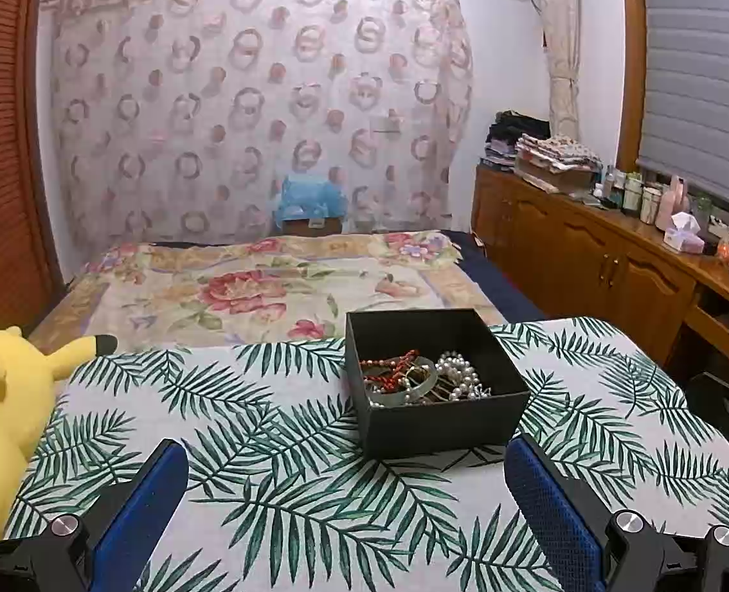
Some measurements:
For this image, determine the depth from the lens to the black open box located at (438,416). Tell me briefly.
That's 27 centimeters.

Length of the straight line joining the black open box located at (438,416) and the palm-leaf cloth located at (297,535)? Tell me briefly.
Approximately 13 centimeters.

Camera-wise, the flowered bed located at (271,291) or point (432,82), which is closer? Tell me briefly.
It's the flowered bed located at (271,291).

